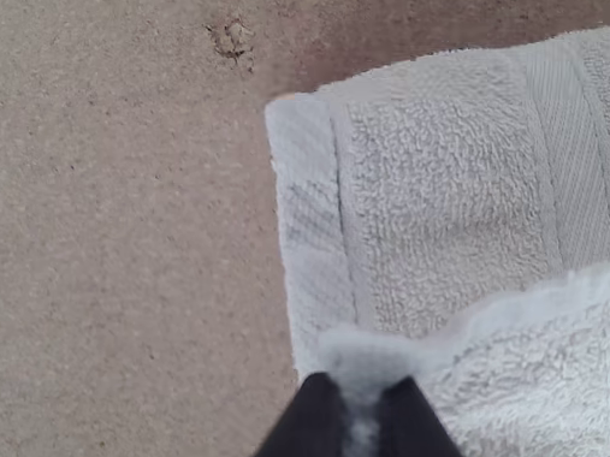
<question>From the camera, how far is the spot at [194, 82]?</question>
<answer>19.7 cm</answer>
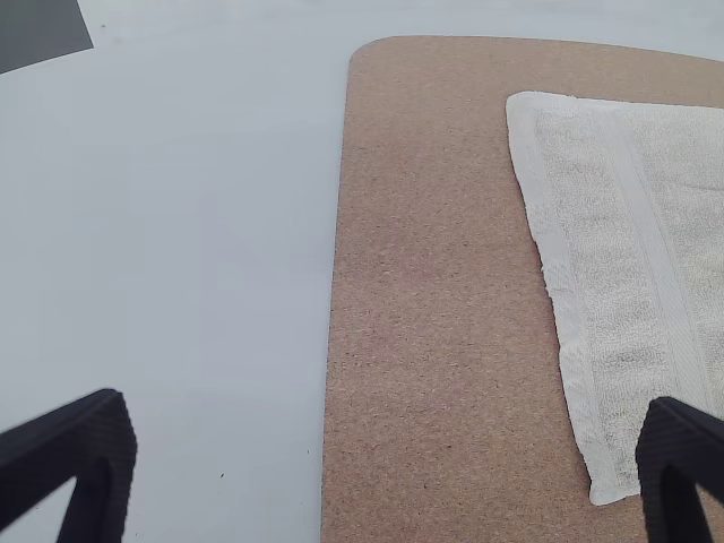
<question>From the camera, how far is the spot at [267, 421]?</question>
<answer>29.9 cm</answer>
